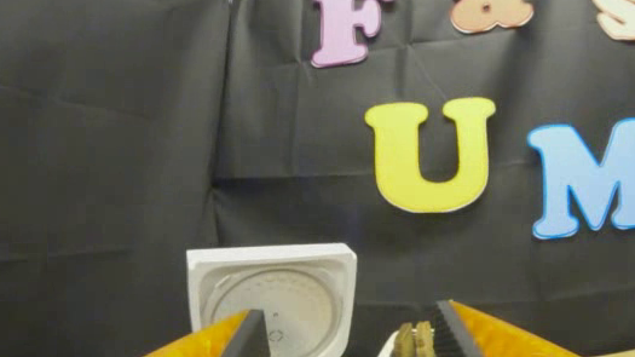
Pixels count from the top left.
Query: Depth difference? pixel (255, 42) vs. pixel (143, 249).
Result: about 372 mm
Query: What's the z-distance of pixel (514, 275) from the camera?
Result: about 881 mm
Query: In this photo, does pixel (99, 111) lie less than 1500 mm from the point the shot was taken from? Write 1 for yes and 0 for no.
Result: 1
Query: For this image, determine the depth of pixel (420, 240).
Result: about 1006 mm
